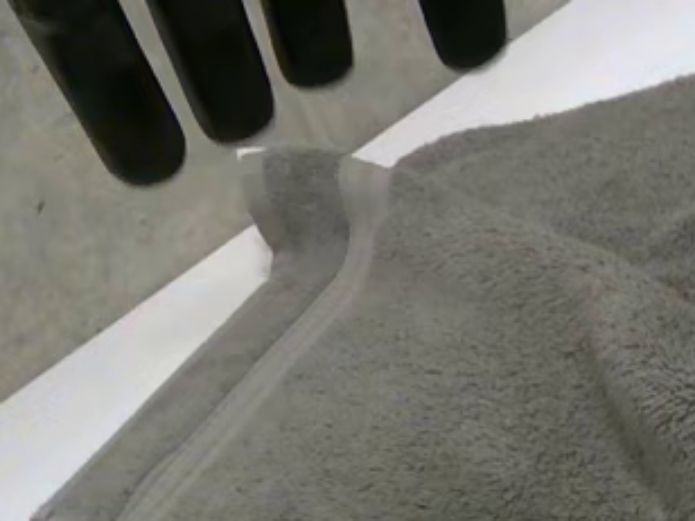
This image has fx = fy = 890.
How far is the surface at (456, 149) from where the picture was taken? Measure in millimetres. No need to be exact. 547
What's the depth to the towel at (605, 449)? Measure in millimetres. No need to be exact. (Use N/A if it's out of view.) 268
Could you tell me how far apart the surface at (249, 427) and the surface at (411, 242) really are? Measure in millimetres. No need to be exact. 119
